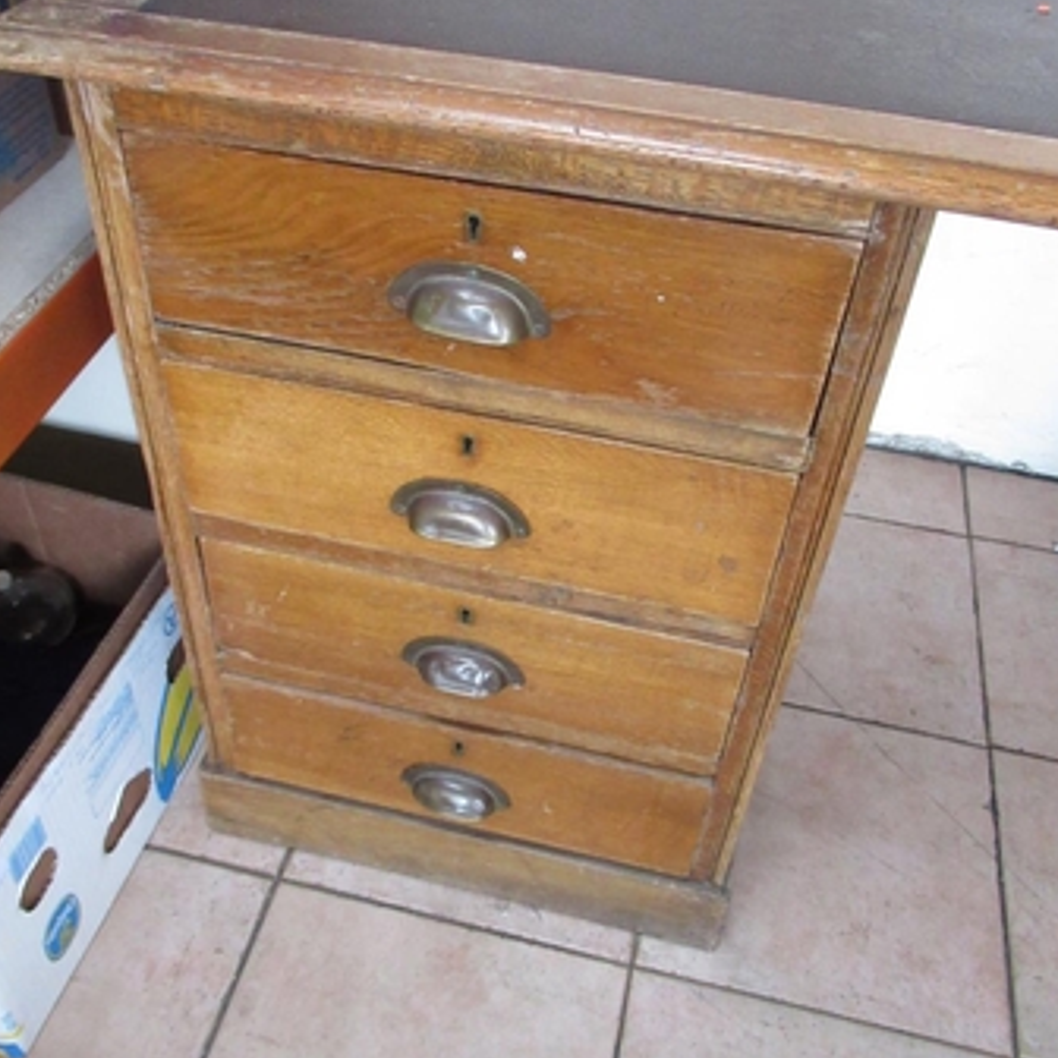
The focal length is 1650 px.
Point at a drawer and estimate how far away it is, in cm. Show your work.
Pixel: (492, 284)
Edges: (140, 221), (832, 341)
Span in pixels = sqrt((832 - 140)^2 + (341 - 221)^2) = 702 px
Actual span ≈ 39.6 cm
Distance = focal length * actual span / span in pixels = 1650 * 39.6 / 702 = 93.1 cm
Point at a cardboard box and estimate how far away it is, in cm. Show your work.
Pixel: (61, 773)
Edges: (11, 1056), (86, 495)
Span in pixels = sqrt((86 - 11)^2 + (1056 - 495)^2) = 566 px
Actual span ≈ 43.4 cm
Distance = focal length * actual span / span in pixels = 1650 * 43.4 / 566 = 126.5 cm
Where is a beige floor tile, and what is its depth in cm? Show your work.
Pixel: (867, 883)
Edges: (785, 710), (939, 1037)
Span in pixels = sqrt((939 - 785)^2 + (1037 - 710)^2) = 361 px
Actual span ≈ 31.0 cm
Distance = focal length * actual span / span in pixels = 1650 * 31.0 / 361 = 141.7 cm
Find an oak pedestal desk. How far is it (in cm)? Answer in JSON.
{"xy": [546, 278], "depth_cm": 92.1}
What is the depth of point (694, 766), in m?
1.18
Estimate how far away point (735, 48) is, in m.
0.90
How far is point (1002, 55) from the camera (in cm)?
91.7
